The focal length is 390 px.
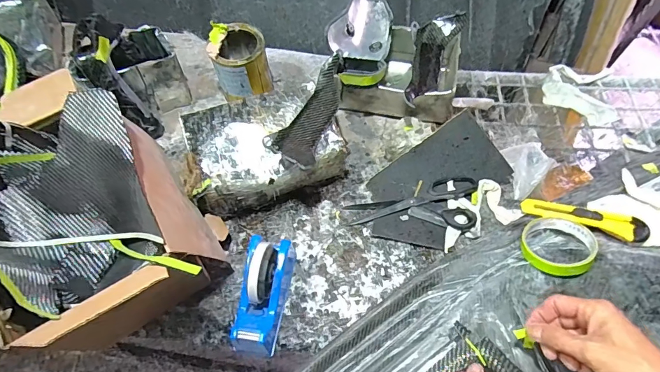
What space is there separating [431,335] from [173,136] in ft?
1.994

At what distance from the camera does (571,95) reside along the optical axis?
2.685ft

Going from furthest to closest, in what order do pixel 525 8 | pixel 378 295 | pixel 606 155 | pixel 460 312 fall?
1. pixel 525 8
2. pixel 606 155
3. pixel 378 295
4. pixel 460 312

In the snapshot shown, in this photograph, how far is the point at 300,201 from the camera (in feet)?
2.319

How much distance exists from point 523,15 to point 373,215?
3.380ft

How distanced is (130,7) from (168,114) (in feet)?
2.999

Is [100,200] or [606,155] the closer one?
[100,200]

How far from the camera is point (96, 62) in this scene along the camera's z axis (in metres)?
0.645

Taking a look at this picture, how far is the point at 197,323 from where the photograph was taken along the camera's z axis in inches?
23.41

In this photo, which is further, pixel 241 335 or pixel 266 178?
pixel 266 178

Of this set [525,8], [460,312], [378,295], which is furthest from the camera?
[525,8]

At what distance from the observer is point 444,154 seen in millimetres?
719

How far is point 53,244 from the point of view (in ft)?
1.596

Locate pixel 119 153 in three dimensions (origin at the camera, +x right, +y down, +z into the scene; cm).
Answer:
(-25.2, -3.9, 47.1)

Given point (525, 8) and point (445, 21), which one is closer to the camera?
point (445, 21)

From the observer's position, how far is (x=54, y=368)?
1.230 meters

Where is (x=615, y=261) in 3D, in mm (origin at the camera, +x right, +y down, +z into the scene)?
(347, 91, 476)

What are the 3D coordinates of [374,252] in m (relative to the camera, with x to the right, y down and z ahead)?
(0.074, 0.112, 0.655)

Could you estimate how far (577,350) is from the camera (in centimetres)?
35.9

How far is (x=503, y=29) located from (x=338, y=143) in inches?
40.82

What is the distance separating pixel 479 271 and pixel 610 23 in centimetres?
142.9

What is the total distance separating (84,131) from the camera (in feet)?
1.592

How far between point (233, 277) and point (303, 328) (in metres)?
0.140
